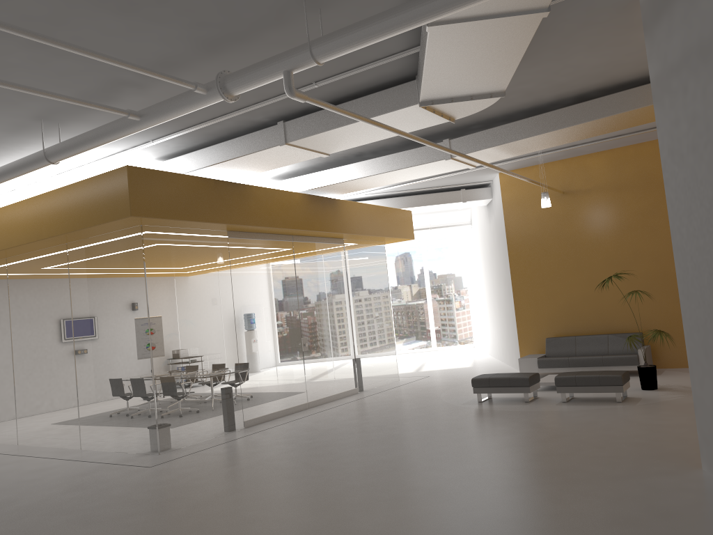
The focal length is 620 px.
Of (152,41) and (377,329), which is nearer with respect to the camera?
(152,41)

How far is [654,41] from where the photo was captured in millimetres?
5709

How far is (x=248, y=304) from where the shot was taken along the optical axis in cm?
1059

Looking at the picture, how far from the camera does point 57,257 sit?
1008 cm

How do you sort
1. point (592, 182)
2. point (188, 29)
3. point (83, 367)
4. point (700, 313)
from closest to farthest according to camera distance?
point (700, 313) < point (188, 29) < point (83, 367) < point (592, 182)

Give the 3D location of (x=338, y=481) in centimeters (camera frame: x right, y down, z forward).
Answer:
(-19, 223, 644)

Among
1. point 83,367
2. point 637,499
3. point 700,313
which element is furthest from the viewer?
point 83,367

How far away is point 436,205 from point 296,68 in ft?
32.8

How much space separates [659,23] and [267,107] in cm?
464

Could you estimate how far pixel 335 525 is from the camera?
5137 mm

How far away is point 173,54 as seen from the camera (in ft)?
20.4

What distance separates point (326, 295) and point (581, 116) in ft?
19.5

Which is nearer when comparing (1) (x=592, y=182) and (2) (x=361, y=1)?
(2) (x=361, y=1)

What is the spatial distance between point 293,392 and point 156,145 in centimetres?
495

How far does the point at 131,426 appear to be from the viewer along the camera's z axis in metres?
9.03

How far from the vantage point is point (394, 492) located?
5873 mm

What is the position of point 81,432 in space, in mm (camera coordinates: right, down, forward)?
(-4319, 2589, 9710)

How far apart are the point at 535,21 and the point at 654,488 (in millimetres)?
4149

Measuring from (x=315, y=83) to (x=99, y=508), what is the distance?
524cm

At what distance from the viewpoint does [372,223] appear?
43.8 feet

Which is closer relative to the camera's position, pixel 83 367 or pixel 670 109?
pixel 670 109

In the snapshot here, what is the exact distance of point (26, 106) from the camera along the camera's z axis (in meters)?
7.22

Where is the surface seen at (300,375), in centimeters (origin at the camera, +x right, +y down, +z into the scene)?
(-104, 202, 1150)
